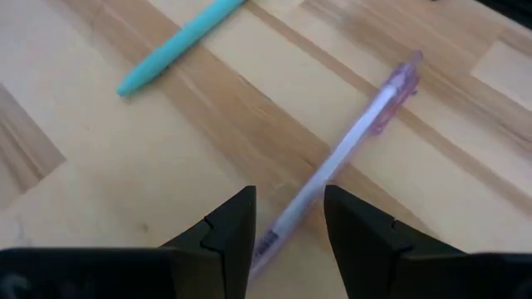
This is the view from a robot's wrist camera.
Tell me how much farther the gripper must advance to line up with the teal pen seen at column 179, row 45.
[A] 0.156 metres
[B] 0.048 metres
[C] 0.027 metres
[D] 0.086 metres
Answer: [B] 0.048 metres
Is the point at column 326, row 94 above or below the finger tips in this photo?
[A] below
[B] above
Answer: [B] above
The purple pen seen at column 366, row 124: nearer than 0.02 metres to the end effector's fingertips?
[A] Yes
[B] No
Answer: [B] No
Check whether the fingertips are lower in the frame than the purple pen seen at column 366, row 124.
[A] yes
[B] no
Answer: [A] yes
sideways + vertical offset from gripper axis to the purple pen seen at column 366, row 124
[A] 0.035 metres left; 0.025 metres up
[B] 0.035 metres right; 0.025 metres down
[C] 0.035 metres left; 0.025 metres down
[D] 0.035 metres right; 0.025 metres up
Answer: [D] 0.035 metres right; 0.025 metres up
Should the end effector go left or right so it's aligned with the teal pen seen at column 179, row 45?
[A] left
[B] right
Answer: [A] left
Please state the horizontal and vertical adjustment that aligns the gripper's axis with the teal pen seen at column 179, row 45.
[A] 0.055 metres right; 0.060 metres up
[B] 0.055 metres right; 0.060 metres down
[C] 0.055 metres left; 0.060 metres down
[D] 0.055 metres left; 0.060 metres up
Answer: [D] 0.055 metres left; 0.060 metres up
